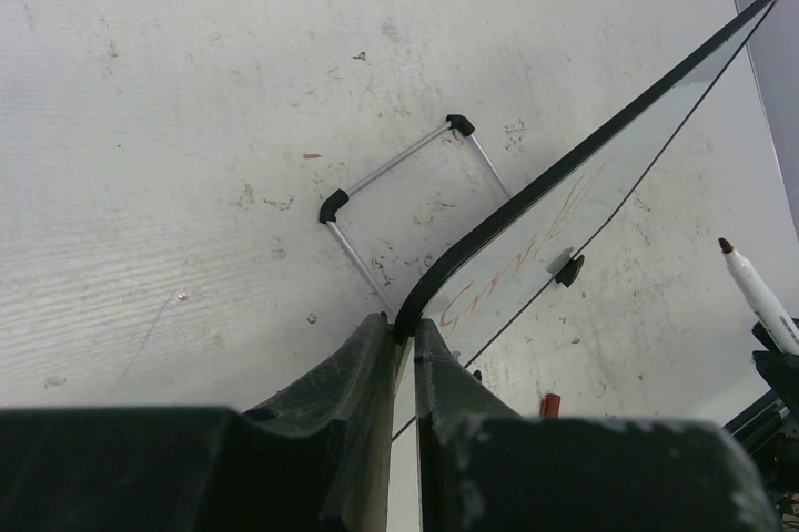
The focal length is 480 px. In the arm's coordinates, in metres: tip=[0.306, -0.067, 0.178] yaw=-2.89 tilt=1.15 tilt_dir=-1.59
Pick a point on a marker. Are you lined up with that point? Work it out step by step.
Marker: at (769, 310)
Where the gripper would land if lowered vertically: (266, 343)
Offset right in the image: about 0.149 m
Offset up in the image: about 0.011 m
Image right, in the arm's axes = (cos(yaw), sin(yaw)) = (cos(-2.89), sin(-2.89)) = (-0.969, -0.249)
Image up, in the arm's axes = (-sin(yaw), cos(yaw)) = (0.249, -0.969)
Move = offset right * image right + offset up * image up = 0.149 * (-0.969, -0.249) + 0.011 * (0.249, -0.969) = (-0.142, -0.048) m
New position = tip + move = (0.306, -0.067) + (-0.142, -0.048) = (0.164, -0.115) m
Distance to move = sqrt((-0.142)^2 + (-0.048)^2) = 0.150 m
Lined up (within 0.02 m)? 0.150 >= 0.02, so no
